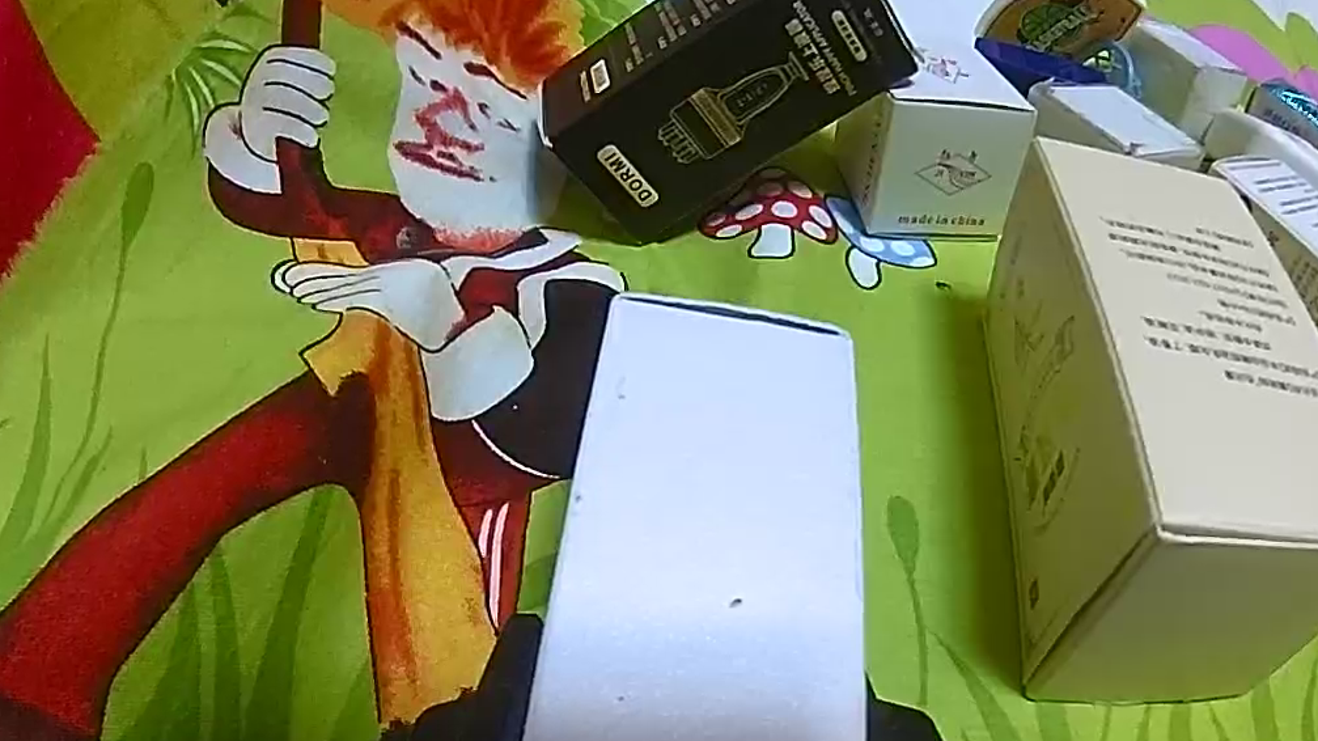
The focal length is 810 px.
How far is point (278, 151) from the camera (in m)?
0.152
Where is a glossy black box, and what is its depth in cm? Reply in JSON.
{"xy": [729, 92], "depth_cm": 17.0}
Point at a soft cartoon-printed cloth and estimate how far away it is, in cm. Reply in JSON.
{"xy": [28, 571], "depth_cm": 8.3}
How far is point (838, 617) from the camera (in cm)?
8.8
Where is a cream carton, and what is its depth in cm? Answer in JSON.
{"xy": [1168, 426], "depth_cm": 9.4}
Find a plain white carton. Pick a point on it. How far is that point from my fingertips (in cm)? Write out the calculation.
Where the fingertips would meet: at (668, 637), depth: about 13.1 cm
Plain white carton: at (704, 638), depth: about 8.6 cm
Ahead = object depth - fingertip depth = 8.6 - 13.1 = -4.5 cm
Right of the fingertips: about 0.4 cm
Down from the fingertips: about -1.2 cm
Distance = sqrt(ahead^2 + right^2 + down^2) = sqrt((-4.5)^2 + 0.4^2 + (-1.2)^2) = 4.7 cm
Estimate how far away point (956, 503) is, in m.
0.148
